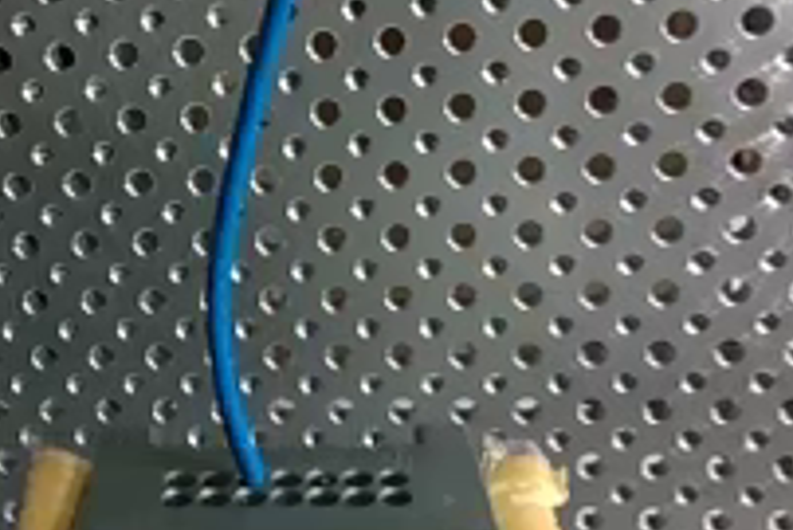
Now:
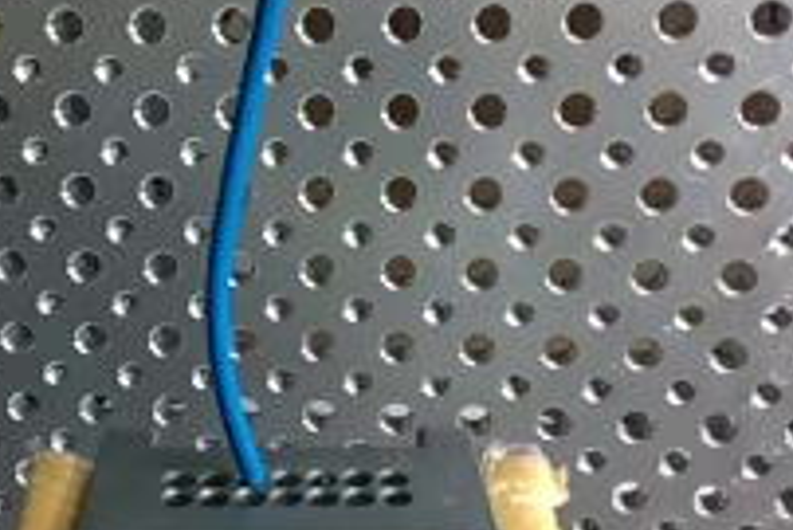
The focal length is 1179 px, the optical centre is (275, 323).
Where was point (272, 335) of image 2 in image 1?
[301, 345]
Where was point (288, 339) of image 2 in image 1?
[314, 348]
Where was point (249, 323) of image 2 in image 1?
[280, 335]
